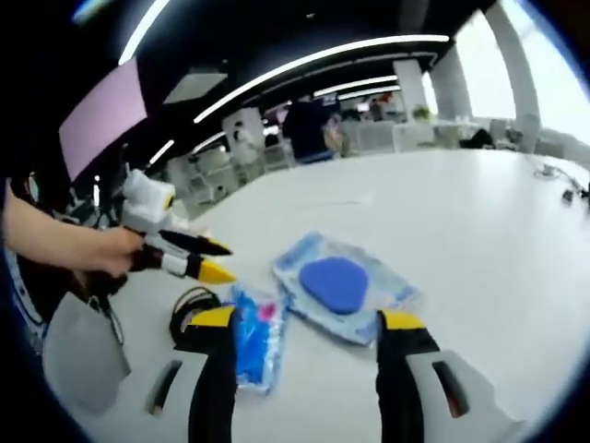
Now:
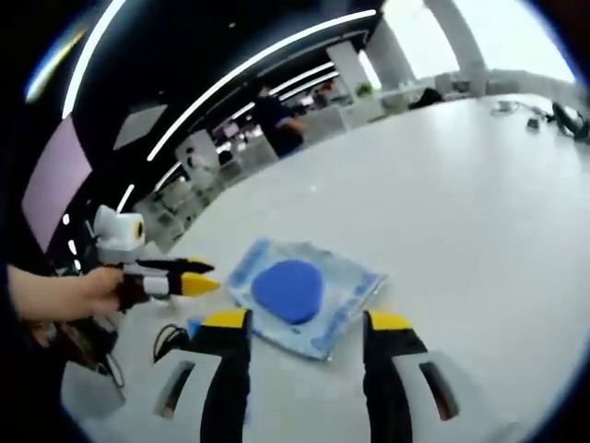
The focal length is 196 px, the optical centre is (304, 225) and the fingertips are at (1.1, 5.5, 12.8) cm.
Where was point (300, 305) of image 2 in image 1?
[346, 298]
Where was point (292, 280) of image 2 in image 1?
[341, 275]
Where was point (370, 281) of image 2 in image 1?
[409, 292]
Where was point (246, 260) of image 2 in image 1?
[298, 247]
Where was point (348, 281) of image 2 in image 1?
[391, 288]
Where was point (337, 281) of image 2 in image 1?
[382, 285]
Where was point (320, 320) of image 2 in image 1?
[363, 315]
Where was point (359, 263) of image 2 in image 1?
[403, 276]
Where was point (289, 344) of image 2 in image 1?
[333, 329]
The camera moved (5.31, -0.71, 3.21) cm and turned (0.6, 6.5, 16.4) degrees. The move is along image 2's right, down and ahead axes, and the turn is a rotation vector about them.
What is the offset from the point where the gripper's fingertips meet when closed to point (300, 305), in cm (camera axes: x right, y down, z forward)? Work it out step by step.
In image 1: (346, 298)
Lens distortion: too large to triangulate
Estimated depth ≈ 19.0 cm
Right of the camera ≈ -0.4 cm
Down from the camera ≈ 8.2 cm
Offset = (right, down, depth) - fingertips = (-0.4, 8.2, 19.0) - (1.1, 5.5, 12.8) = (-1.5, 2.7, 6.2) cm
Between the fingers? no
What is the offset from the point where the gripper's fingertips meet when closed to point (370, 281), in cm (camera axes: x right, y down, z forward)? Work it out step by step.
In image 1: (409, 292)
Lens distortion: too large to triangulate
Estimated depth ≈ 17.0 cm
Right of the camera ≈ 6.1 cm
Down from the camera ≈ 5.3 cm
Offset = (right, down, depth) - fingertips = (6.1, 5.3, 17.0) - (1.1, 5.5, 12.8) = (5.0, -0.2, 4.2) cm
Between the fingers? no
